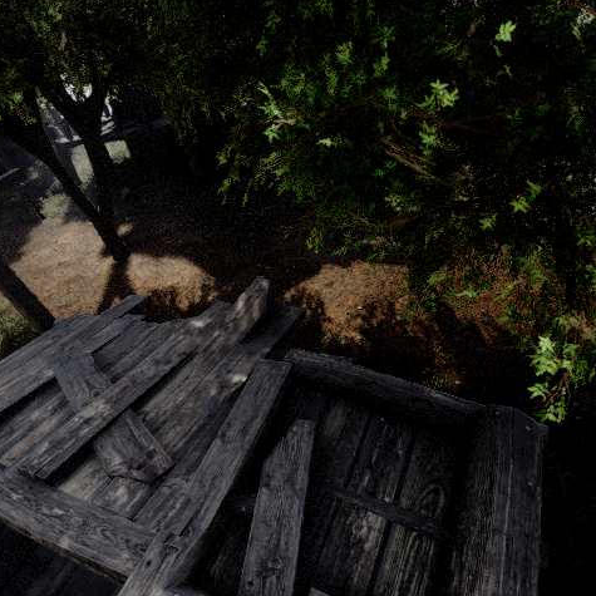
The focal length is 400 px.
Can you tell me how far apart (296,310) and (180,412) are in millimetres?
2108

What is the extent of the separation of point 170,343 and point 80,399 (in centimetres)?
121

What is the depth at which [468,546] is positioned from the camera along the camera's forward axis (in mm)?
2455

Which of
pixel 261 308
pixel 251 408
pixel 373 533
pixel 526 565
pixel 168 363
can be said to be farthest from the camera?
pixel 261 308

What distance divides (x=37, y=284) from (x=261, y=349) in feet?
41.2

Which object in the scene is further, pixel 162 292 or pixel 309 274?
pixel 162 292

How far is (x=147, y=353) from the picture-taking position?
531cm

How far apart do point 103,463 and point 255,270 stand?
885 centimetres

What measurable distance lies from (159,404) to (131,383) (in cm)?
54

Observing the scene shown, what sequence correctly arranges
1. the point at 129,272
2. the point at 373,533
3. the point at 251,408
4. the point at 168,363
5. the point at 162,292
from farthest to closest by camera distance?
the point at 129,272, the point at 162,292, the point at 168,363, the point at 251,408, the point at 373,533

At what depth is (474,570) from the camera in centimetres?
232

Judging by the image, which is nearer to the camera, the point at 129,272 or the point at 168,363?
the point at 168,363

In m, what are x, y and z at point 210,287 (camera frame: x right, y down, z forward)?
(-2.55, -0.23, 11.88)

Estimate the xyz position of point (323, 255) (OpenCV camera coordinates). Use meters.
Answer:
(0.75, -1.21, 12.10)

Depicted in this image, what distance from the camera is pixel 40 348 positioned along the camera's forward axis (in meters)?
6.04

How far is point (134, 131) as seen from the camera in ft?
56.8

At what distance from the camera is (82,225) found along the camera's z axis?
17243 mm

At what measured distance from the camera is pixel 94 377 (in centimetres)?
490

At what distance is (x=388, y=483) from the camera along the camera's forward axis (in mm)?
3177

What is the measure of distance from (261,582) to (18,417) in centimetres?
360

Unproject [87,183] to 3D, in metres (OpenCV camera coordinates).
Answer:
(-9.73, -5.15, 19.61)

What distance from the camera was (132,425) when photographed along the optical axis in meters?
4.01

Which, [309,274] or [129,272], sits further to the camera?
[129,272]
